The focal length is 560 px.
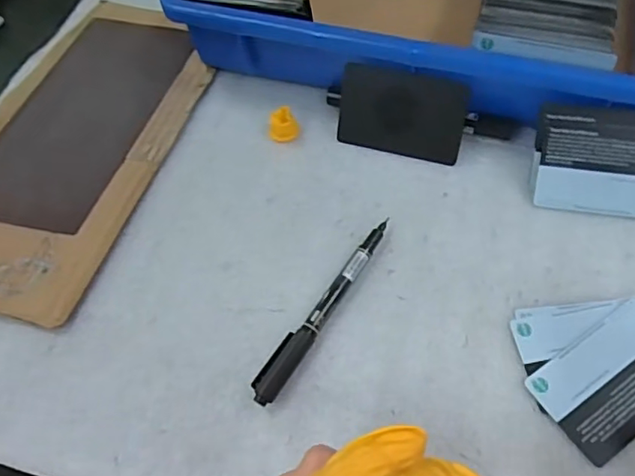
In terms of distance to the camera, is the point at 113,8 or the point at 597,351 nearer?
the point at 597,351

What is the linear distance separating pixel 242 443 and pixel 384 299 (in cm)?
11.1

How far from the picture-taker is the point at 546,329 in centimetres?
30.9

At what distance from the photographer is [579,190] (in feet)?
1.127

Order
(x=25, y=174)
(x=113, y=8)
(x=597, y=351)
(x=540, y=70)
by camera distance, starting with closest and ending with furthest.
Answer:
(x=597, y=351)
(x=540, y=70)
(x=25, y=174)
(x=113, y=8)

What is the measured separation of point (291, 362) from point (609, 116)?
240mm

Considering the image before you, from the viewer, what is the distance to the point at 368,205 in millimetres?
365

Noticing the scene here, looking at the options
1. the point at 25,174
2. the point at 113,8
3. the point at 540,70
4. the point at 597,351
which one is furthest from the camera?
the point at 113,8

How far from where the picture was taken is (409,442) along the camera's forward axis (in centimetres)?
18.6

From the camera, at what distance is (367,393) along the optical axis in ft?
0.998

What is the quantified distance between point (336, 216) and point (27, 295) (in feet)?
0.635

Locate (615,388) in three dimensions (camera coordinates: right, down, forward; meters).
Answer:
(0.157, 0.080, 0.288)

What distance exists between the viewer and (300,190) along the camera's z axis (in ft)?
1.234

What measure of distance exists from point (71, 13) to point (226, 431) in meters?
0.386

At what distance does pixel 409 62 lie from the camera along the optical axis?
0.353 m

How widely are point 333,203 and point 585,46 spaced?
182mm

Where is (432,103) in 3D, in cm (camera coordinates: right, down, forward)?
(7.4, -8.7, 35.9)

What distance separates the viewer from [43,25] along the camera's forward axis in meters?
0.490

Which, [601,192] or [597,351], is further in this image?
[601,192]

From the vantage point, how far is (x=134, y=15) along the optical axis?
47.3cm

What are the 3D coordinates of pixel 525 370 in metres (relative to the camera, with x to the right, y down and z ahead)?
(0.113, 0.072, 0.300)

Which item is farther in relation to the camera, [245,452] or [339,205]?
[339,205]

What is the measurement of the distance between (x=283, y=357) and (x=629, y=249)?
0.216 m
